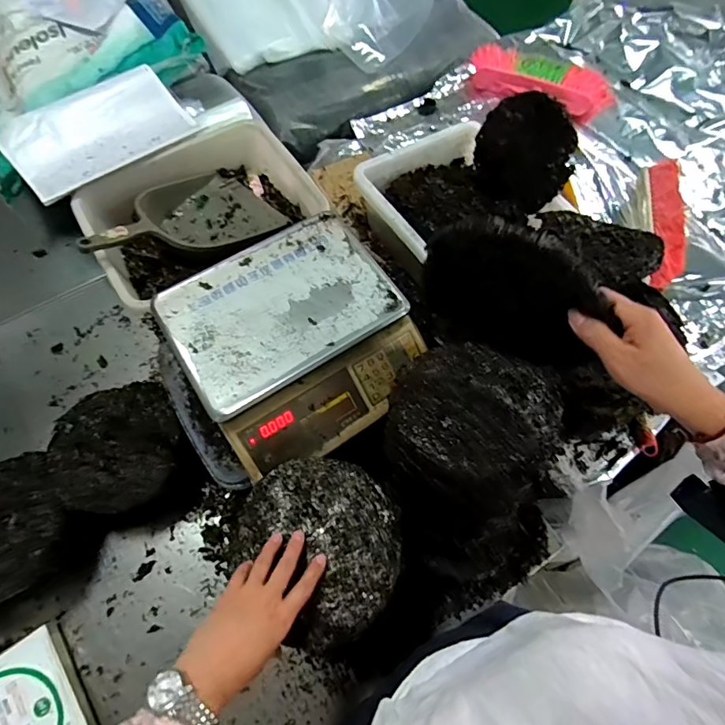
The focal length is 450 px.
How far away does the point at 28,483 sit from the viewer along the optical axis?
750mm

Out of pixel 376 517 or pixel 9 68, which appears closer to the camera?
pixel 376 517

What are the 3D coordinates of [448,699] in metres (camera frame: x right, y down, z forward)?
(0.059, 0.230, 0.309)

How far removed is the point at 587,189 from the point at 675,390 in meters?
0.694

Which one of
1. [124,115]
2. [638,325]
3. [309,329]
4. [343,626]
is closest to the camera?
[638,325]

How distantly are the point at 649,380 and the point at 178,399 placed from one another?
659 millimetres

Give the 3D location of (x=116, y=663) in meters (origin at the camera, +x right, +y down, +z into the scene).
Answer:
(-0.397, 0.484, 0.728)

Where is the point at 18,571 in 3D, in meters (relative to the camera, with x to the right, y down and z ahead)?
(-0.520, 0.316, 0.684)

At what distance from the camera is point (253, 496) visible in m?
0.571

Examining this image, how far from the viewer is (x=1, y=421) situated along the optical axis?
0.907 metres

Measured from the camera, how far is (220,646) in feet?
1.329

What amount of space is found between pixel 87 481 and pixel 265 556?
40.0 centimetres

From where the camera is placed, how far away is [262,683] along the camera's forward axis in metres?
0.719

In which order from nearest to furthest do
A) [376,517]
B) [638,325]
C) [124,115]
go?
[638,325] < [376,517] < [124,115]

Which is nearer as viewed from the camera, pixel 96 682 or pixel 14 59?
pixel 96 682

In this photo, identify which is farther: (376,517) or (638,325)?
(376,517)

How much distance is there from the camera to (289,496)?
0.567 meters

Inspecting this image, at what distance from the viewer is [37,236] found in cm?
109.6

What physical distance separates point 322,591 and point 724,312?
853 mm

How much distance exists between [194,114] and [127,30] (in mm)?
292

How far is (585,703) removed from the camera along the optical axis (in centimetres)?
24.1

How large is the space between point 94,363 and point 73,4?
35.82 inches

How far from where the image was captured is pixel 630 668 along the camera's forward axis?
25.3 cm
